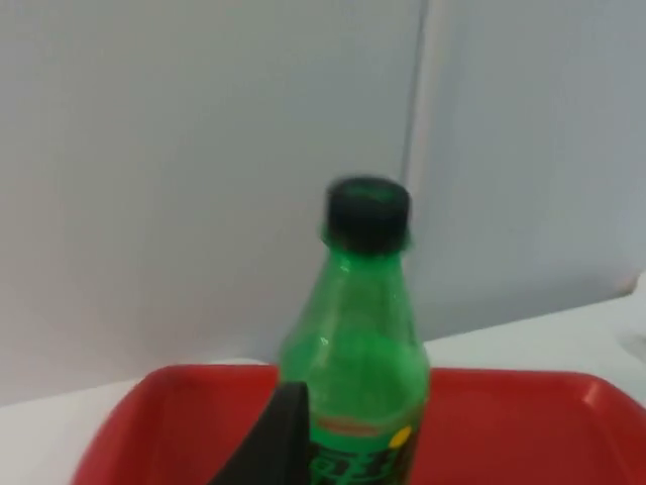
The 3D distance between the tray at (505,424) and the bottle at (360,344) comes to 25.5 centimetres.
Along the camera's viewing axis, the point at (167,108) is 35.9 centimetres out.
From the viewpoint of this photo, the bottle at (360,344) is 23.1 centimetres away.
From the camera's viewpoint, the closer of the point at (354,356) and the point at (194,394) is the point at (354,356).
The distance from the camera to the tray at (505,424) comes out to 44.2 centimetres.
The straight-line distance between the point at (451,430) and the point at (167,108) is 28.5 centimetres.
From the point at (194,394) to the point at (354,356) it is 23.7 centimetres.
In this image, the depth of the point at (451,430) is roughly 43.5 centimetres.
